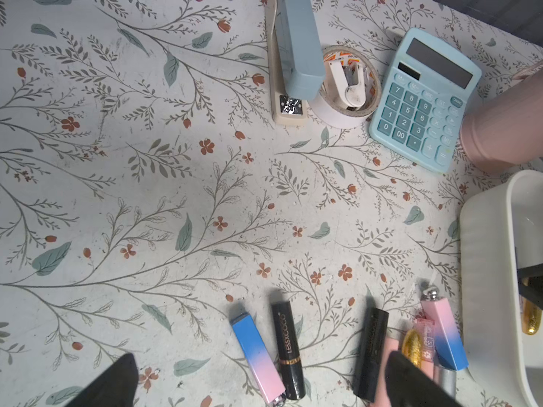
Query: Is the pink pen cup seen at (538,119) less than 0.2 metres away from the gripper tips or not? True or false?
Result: false
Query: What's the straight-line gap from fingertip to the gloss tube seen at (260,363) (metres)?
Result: Something like 0.136 metres.
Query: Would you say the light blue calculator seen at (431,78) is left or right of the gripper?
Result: Right, as far as I can tell.
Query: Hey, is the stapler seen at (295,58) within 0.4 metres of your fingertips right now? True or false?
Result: true
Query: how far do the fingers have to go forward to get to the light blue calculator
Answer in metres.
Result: 0.311 metres in the pointing direction.
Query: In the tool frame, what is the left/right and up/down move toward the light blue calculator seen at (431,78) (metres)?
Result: Move 0.227 metres to the right and 0.099 metres up.
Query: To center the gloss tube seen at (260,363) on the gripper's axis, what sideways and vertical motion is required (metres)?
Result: The sideways and vertical offset from the gripper's axis to the gloss tube seen at (260,363) is 0.001 metres to the right and 0.110 metres down.
